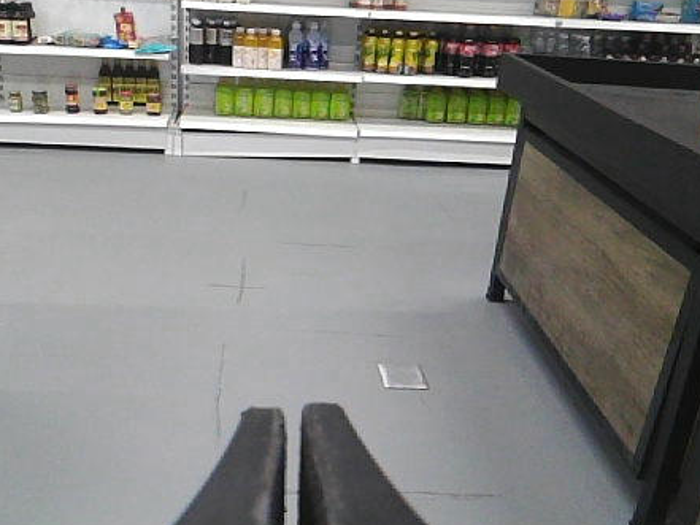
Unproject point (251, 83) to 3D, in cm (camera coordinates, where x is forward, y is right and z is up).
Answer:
(403.3, -50.8, 92.4)

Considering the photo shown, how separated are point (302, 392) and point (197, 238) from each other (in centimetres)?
110.5

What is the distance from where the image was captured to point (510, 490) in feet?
5.481

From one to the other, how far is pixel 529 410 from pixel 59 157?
2.706m

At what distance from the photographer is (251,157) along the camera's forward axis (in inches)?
156.76

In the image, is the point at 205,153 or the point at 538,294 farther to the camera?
the point at 205,153

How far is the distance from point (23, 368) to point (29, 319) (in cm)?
27.7

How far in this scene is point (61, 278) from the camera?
8.072ft

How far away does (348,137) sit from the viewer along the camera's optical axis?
13.042 feet

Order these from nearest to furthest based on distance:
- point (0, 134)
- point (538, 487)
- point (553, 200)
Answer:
point (538, 487)
point (553, 200)
point (0, 134)

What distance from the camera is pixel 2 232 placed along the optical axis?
2791mm

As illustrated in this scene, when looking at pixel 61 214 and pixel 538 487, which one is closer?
pixel 538 487

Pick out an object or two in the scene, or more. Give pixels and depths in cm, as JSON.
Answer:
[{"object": "stand", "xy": [591, 279], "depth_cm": 181.9}]

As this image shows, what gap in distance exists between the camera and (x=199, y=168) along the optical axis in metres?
3.740

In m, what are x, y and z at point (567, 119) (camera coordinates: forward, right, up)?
(1.827, 0.485, 0.321)

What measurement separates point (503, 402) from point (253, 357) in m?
0.654

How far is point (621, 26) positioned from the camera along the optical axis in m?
3.948

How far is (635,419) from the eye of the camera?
5.242 ft
